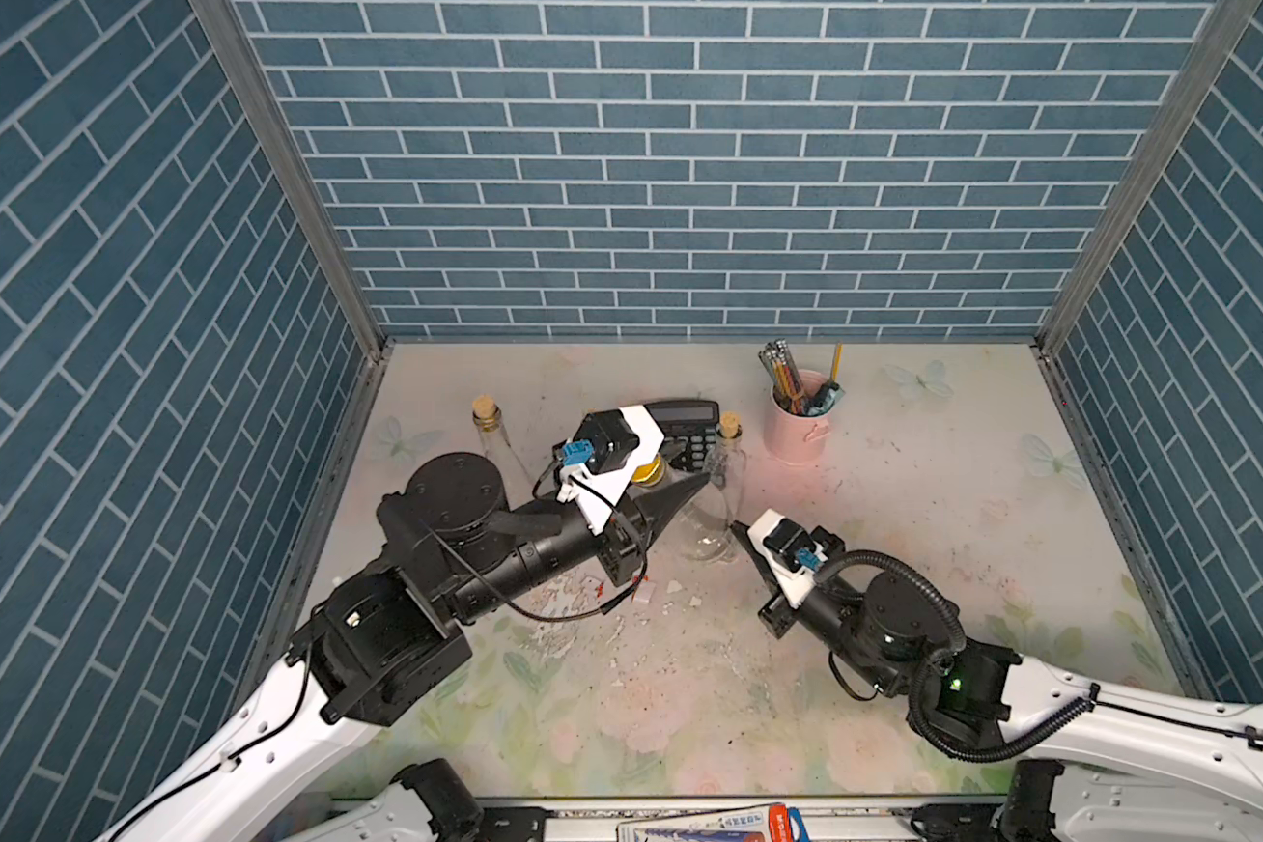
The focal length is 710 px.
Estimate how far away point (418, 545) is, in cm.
39.8
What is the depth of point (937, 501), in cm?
103.6
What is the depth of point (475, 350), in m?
1.229
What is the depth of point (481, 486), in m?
0.423
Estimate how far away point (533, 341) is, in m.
1.270
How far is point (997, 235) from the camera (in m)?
1.102
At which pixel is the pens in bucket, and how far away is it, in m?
(775, 356), 0.970 m
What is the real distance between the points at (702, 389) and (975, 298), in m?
0.496
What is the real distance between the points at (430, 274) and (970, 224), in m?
0.866
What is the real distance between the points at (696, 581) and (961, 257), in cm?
66.2
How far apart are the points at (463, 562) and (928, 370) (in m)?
0.988
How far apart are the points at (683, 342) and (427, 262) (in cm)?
44.7
